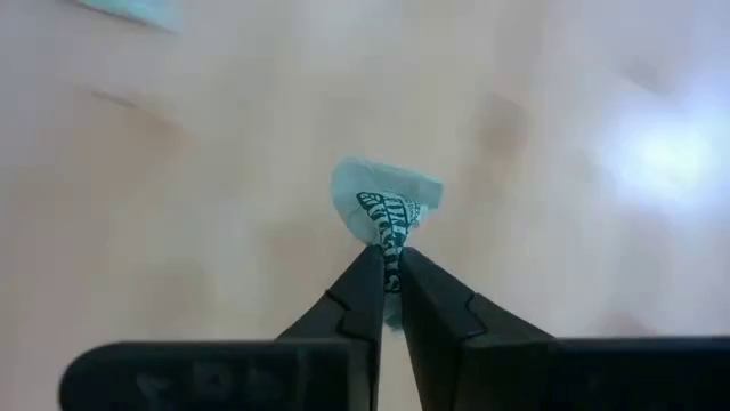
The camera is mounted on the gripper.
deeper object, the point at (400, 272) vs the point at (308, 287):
The point at (308, 287)
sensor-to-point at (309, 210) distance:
16.5cm
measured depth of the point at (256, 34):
16.7cm
